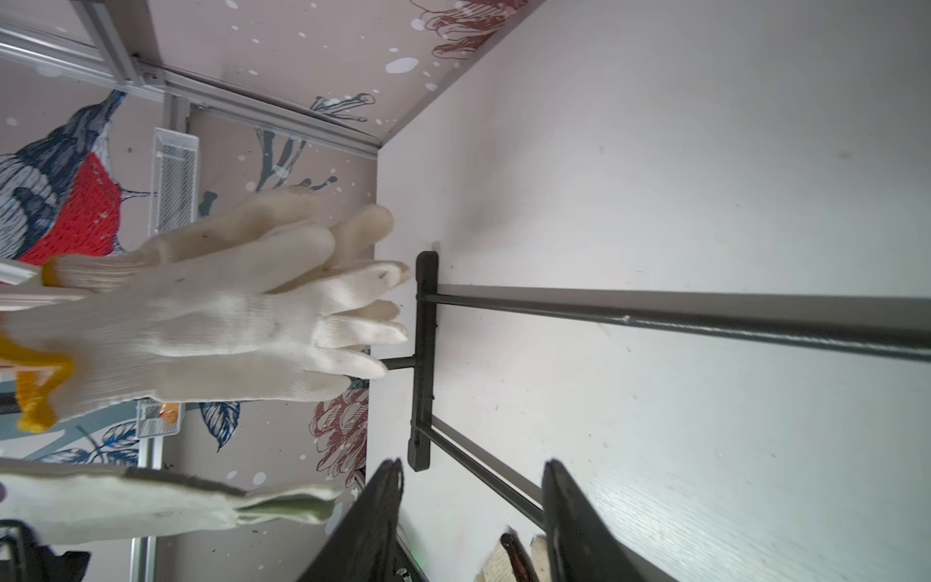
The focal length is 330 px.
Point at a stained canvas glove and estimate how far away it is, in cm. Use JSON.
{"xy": [192, 334], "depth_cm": 18.1}
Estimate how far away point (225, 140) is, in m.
0.63
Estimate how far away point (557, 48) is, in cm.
33.1
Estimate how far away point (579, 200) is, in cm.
30.4
